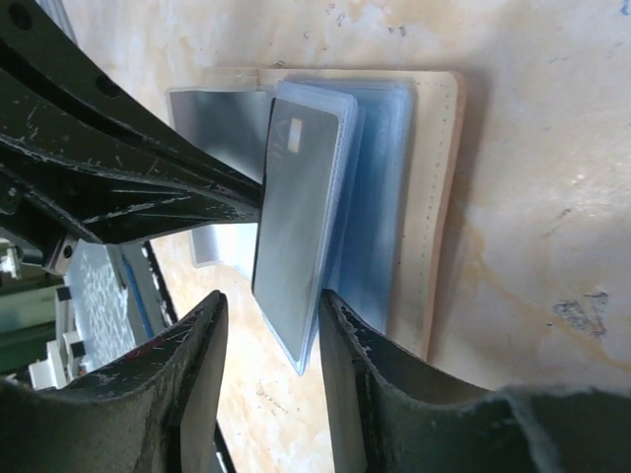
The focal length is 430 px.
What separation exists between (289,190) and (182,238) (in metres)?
0.17

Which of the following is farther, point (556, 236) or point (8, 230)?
point (8, 230)

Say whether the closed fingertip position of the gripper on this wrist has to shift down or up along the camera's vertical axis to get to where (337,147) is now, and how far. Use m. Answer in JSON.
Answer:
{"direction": "up", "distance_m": 0.048}

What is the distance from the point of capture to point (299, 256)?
15.2 cm

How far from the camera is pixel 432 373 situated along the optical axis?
0.08m

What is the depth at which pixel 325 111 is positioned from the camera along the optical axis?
5.26 inches

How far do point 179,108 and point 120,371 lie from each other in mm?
168

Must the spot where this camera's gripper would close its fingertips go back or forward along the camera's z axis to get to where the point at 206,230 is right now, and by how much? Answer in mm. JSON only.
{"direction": "forward", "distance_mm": 91}

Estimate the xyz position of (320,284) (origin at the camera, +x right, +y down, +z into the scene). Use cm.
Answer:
(0.2, 1.6, 14.8)

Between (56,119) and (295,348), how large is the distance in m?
0.11

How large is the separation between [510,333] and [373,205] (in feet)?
0.18

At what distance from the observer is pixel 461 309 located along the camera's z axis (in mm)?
128

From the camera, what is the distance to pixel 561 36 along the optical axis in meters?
0.10

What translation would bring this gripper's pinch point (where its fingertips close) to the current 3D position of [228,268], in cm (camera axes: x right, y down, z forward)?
(-3.6, -0.3, 9.9)

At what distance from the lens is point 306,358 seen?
0.515 feet

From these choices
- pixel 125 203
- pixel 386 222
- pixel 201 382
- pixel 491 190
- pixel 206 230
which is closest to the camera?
pixel 201 382

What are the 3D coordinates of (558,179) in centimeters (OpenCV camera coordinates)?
(5.6, -1.3, 10.2)

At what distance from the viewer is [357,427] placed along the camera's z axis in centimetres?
7.4

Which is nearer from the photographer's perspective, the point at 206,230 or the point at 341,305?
the point at 341,305

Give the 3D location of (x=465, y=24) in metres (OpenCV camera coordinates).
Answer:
(0.038, -0.055, 0.112)

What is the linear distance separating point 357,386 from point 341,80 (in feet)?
0.35

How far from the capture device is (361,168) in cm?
13.9

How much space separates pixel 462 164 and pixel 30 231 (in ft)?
0.55

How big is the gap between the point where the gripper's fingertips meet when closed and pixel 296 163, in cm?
4.8

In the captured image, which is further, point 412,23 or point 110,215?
point 110,215

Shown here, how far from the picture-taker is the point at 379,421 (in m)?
0.06

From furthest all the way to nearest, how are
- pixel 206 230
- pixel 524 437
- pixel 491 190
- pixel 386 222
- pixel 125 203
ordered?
pixel 206 230
pixel 125 203
pixel 386 222
pixel 491 190
pixel 524 437
